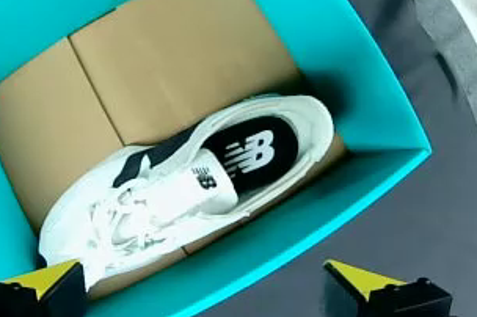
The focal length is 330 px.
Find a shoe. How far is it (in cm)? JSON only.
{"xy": [151, 200], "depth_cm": 25.5}
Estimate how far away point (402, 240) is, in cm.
35.1
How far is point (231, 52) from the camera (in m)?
0.352
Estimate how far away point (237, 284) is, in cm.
20.6
